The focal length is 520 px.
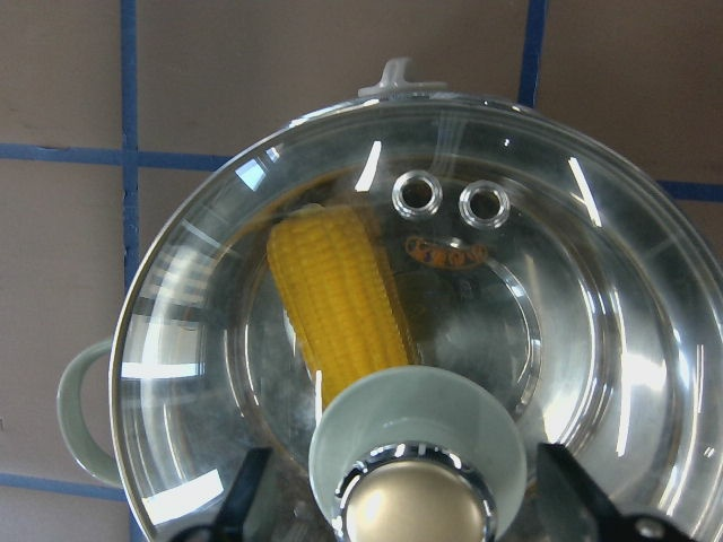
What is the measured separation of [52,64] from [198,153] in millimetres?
108

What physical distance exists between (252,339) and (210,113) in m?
0.15

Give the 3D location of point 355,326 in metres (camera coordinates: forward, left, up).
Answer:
(0.237, 0.006, -0.027)

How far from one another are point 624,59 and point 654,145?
51mm

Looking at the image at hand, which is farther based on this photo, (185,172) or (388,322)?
(185,172)

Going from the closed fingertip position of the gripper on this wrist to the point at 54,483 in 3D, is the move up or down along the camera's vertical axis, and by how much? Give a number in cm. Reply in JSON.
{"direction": "down", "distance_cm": 9.9}

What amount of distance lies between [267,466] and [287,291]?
112mm

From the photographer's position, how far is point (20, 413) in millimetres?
374

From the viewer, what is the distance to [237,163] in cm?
18.8

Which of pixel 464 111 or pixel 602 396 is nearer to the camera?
pixel 464 111

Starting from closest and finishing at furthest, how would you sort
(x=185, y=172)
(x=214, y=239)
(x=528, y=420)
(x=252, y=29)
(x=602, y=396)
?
1. (x=214, y=239)
2. (x=602, y=396)
3. (x=528, y=420)
4. (x=252, y=29)
5. (x=185, y=172)

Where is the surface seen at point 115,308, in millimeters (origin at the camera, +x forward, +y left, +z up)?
(351, 170, -28)

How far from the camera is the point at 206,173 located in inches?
12.95

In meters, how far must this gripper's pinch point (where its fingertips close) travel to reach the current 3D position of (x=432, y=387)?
0.03

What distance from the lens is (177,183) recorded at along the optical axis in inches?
13.03

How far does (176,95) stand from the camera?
0.32 m

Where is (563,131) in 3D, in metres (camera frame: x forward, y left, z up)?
(0.177, -0.066, 0.046)

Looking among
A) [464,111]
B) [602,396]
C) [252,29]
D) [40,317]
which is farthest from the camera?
[40,317]

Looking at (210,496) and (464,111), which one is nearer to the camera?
(464,111)

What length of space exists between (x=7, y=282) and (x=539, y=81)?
0.37 metres

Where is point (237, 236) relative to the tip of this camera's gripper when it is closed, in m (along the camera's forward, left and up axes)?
(0.050, 0.063, 0.072)

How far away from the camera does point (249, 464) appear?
13.8cm

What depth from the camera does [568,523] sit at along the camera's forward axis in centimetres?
12.6

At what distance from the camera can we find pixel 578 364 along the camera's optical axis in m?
0.26

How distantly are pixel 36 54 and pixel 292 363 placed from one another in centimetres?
25.5

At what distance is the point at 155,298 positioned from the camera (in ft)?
0.67

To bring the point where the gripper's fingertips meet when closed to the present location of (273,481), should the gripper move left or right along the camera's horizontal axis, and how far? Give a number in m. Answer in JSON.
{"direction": "left", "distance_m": 0.037}
